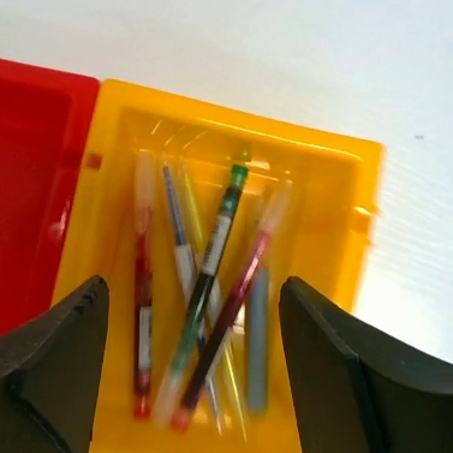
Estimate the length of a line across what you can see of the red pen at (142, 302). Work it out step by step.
Physical span: about 13.5 cm
Opposite edges: (141, 417), (145, 153)
Span in the image = sqrt((145 - 141)^2 + (417 - 153)^2) = 264 px
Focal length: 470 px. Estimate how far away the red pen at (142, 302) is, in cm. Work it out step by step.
Depth = focal length * physical span / span in the image = 470 * 13.5 / 264 = 24.0 cm
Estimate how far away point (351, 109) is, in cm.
27.6
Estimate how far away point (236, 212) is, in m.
0.258
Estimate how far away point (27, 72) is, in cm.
19.2
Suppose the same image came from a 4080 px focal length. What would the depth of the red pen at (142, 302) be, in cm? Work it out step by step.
Depth = focal length * physical span / span in the image = 4080 * 13.5 / 264 = 208.6 cm
